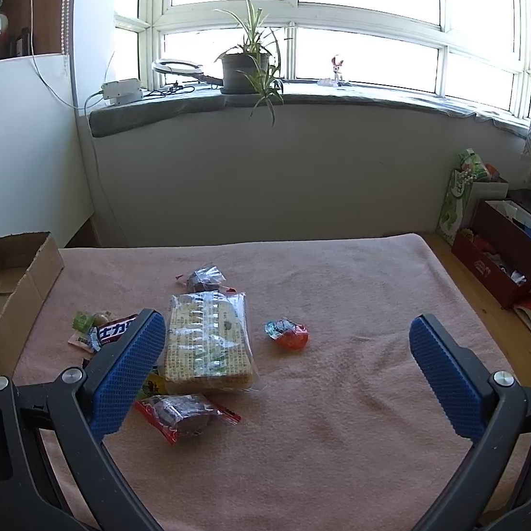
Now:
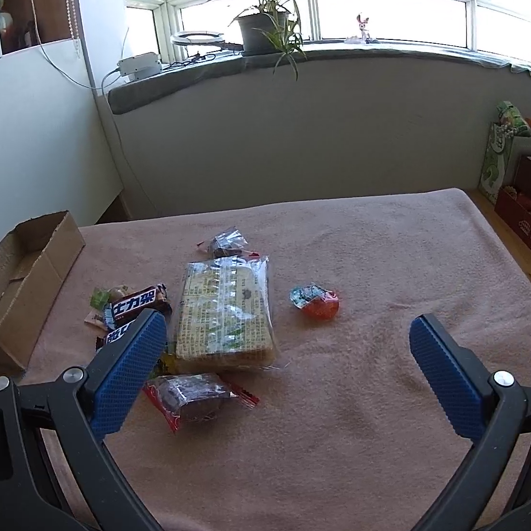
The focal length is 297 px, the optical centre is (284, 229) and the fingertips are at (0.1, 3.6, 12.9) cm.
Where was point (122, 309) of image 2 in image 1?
[108, 333]
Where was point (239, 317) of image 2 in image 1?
[222, 346]
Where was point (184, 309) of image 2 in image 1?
[172, 337]
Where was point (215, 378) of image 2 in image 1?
[202, 398]
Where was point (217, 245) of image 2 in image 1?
[197, 279]
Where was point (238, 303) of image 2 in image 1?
[221, 333]
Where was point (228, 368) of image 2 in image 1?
[213, 390]
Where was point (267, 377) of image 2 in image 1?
[247, 398]
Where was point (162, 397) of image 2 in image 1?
[159, 414]
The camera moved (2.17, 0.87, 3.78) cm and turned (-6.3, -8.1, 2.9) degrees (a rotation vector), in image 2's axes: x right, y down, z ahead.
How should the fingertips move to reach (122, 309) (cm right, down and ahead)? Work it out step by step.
Same point in image 1: (108, 333)
Lens distortion: too large to triangulate
Estimated depth ≈ 26.9 cm
Right of the camera ≈ -16.8 cm
Down from the camera ≈ 8.3 cm
From the fingertips = (right, down, depth) - fingertips = (-16.8, 8.3, 26.9) - (0.1, 3.6, 12.9) = (-16.9, 4.7, 14.0) cm
Between the fingers? no
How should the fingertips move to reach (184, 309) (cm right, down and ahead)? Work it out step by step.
Same point in image 1: (172, 337)
Lens distortion: too large to triangulate
Estimated depth ≈ 24.4 cm
Right of the camera ≈ -8.7 cm
Down from the camera ≈ 7.0 cm
From the fingertips = (right, down, depth) - fingertips = (-8.7, 7.0, 24.4) - (0.1, 3.6, 12.9) = (-8.8, 3.4, 11.5) cm
Between the fingers? no
